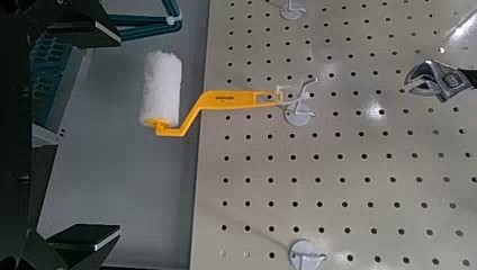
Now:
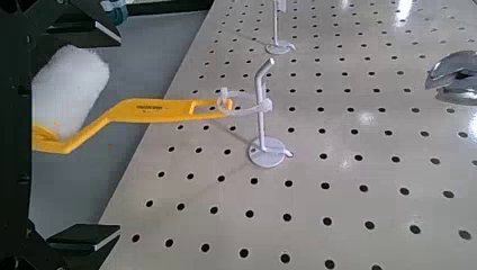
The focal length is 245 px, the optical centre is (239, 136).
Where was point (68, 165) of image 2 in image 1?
[143, 134]
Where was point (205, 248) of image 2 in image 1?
[270, 180]
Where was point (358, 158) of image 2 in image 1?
[358, 113]
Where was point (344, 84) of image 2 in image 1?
[348, 50]
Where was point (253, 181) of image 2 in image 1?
[291, 136]
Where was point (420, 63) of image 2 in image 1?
[407, 25]
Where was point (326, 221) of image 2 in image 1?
[339, 156]
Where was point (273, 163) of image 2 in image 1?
[303, 122]
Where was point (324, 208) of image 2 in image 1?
[338, 149]
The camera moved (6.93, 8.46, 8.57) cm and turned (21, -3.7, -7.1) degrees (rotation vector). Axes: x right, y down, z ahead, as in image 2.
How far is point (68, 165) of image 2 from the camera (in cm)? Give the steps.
Match in image 1: (143, 134)
Lens distortion: small
Without the rotation = (143, 134) rotated by (-21, 3.7, 7.1) degrees = (151, 215)
Disparity in x = 151 − 68 = 83 px
Pixels from centre = 151 − 239 = -88 px
Depth = (focal length × move right − pixels from centre × move ahead) ÷ disparity = (245 × 6.93 − (-88) × 8.57) ÷ 83 = (1697.85 − (-754.16)) ÷ 83 = 2452.01 ÷ 83 = 29.5 cm
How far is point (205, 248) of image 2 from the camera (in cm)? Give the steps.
Match in image 1: (270, 180)
Lens distortion: small
Without the rotation = (270, 180) rotated by (-21, 3.7, 7.1) degrees = (280, 291)
Disparity in x = 280 − 205 = 75 px
Pixels from centre = 280 − 239 = 41 px
Depth = (focal length × move right − pixels from centre × move ahead) ÷ disparity = (245 × 6.93 − 41 × 8.57) ÷ 75 = (1697.85 − 351.37) ÷ 75 = 1346.48 ÷ 75 = 18.0 cm
